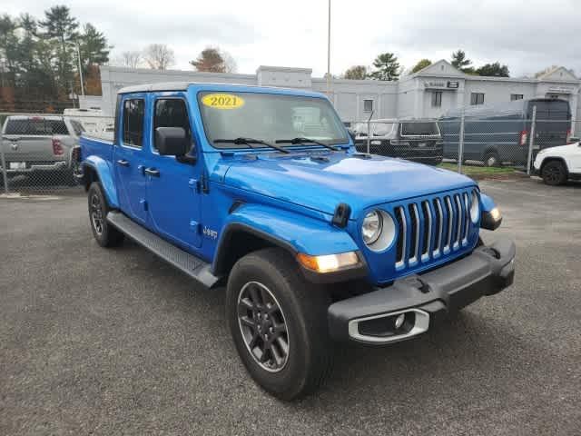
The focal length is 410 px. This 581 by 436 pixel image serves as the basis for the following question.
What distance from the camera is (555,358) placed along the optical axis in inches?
113

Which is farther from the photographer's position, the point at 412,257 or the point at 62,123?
the point at 62,123

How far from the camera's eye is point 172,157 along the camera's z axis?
3.44 meters

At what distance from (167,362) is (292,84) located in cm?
3156

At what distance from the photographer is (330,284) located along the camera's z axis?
2.39 metres

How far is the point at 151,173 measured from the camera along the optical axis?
378 cm

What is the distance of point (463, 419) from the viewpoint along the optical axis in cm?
229

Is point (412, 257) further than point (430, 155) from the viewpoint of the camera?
No

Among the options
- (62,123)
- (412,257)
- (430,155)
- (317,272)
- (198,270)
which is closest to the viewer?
(317,272)

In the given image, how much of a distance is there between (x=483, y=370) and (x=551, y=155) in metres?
10.3

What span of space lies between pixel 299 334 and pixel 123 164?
3126mm

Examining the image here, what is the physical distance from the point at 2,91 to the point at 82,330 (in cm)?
6431

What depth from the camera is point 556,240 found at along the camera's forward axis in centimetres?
581

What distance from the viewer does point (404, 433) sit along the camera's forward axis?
219 cm

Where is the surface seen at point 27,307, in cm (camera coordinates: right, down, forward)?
(-237, 81, 371)

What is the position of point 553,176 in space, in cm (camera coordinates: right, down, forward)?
(710, -112, 1110)

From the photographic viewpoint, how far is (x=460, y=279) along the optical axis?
240cm

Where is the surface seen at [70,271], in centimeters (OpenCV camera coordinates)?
(-249, 60, 465)

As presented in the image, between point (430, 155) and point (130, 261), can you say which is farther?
point (430, 155)

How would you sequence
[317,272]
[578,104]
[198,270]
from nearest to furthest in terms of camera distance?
[317,272] → [198,270] → [578,104]

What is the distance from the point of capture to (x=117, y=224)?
4609 mm

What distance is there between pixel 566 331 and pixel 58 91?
66.6 metres

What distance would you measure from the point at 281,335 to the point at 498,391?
4.54 ft
